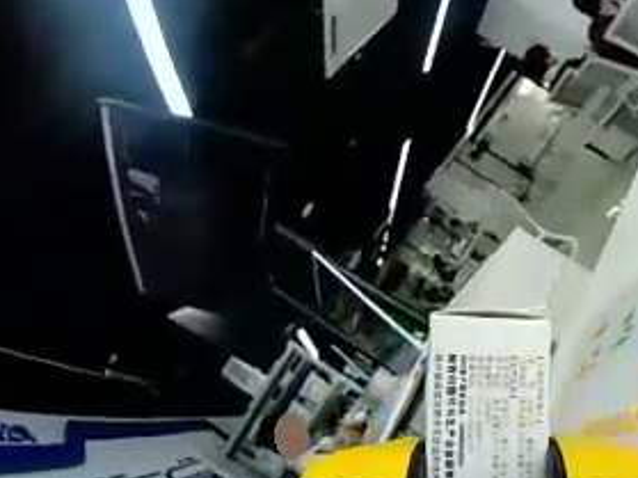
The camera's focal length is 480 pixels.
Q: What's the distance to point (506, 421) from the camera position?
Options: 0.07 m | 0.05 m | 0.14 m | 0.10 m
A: 0.10 m
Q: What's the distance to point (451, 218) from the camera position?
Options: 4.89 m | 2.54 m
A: 4.89 m
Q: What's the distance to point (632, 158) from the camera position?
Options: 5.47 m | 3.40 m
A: 3.40 m
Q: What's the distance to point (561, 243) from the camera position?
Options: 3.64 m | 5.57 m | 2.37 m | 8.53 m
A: 2.37 m
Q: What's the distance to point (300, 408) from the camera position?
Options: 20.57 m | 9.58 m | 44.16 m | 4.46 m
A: 4.46 m
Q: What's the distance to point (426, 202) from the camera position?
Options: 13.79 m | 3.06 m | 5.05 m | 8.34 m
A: 5.05 m
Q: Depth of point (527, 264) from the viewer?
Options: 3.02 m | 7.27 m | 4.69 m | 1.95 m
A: 1.95 m
